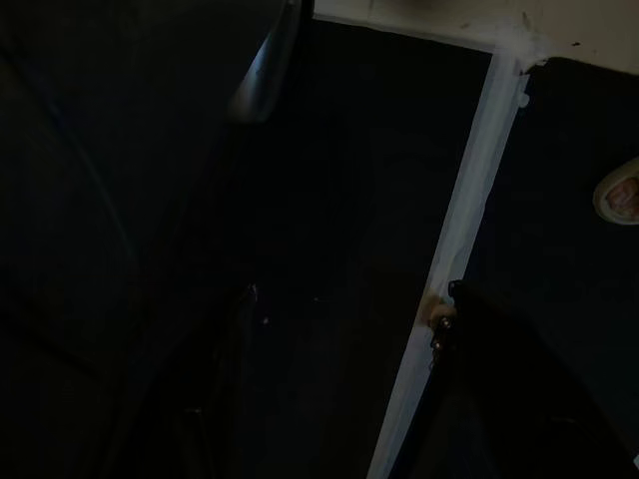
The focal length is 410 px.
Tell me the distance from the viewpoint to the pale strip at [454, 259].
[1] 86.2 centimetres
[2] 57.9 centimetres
[2] 57.9 centimetres
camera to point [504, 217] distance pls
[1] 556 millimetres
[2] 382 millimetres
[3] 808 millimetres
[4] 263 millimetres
[1] 556 millimetres
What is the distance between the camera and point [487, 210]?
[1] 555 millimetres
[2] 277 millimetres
[1] 555 millimetres
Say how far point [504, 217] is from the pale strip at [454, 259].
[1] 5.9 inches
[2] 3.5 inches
[2] 3.5 inches
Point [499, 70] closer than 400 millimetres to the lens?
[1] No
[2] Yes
[1] No
